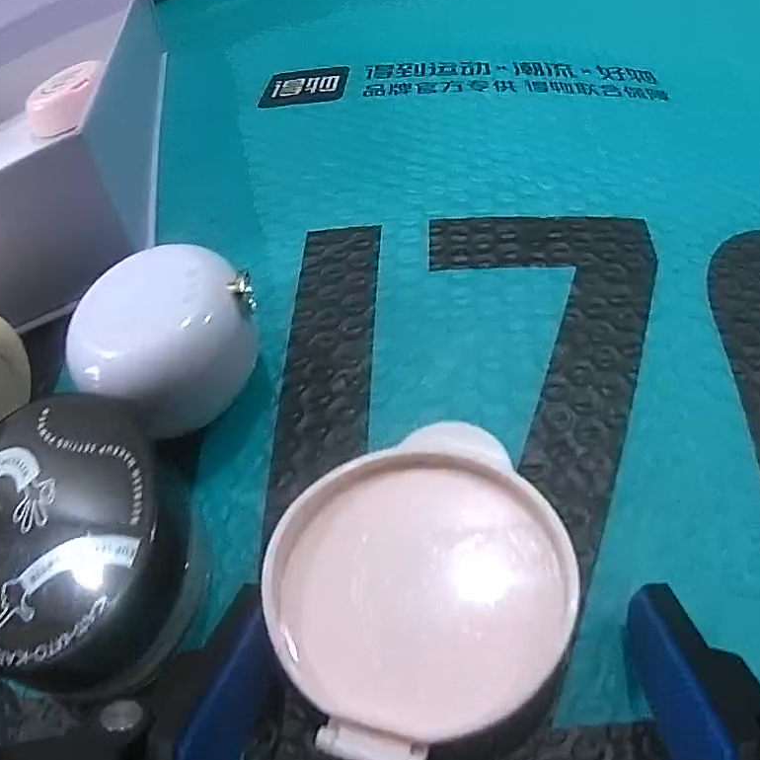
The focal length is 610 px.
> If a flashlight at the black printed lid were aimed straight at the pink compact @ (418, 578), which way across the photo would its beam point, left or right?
right
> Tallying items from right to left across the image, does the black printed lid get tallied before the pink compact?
no
